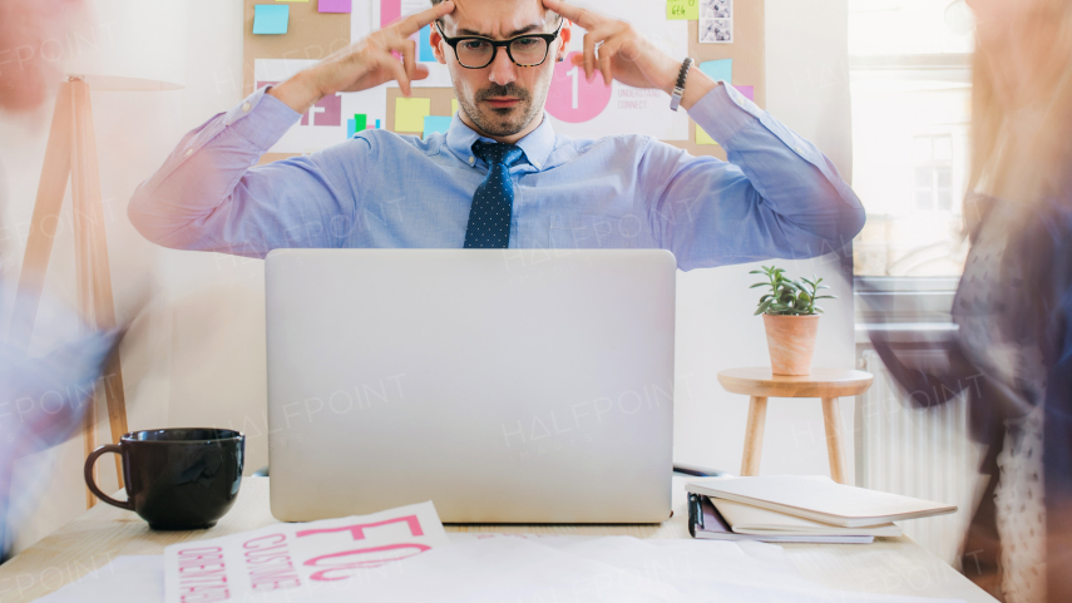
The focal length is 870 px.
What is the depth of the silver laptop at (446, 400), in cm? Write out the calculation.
Edges: (267, 385), (673, 385)
Actual span ≈ 35.1 cm
Apparent span = 673 - 267 = 406 px
Distance from the camera = focal length · actual span / apparent span = 870 · 35.1 / 406 = 75.2 cm
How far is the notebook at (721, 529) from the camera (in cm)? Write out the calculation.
Edges: (688, 510), (873, 541)
Actual span ≈ 15.9 cm
Apparent span = √((873 - 688)² + (541 - 510)²) = 188 px
Distance from the camera = focal length · actual span / apparent span = 870 · 15.9 / 188 = 73.6 cm
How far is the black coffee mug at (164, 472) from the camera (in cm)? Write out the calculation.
Edges: (84, 474), (242, 474)
Actual span ≈ 13.9 cm
Apparent span = 242 - 84 = 158 px
Distance from the camera = focal length · actual span / apparent span = 870 · 13.9 / 158 = 76.5 cm
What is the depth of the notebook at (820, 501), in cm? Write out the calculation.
Edges: (687, 483), (955, 510)
Actual span ≈ 23.5 cm
Apparent span = √((955 - 687)² + (510 - 483)²) = 269 px
Distance from the camera = focal length · actual span / apparent span = 870 · 23.5 / 269 = 76.0 cm
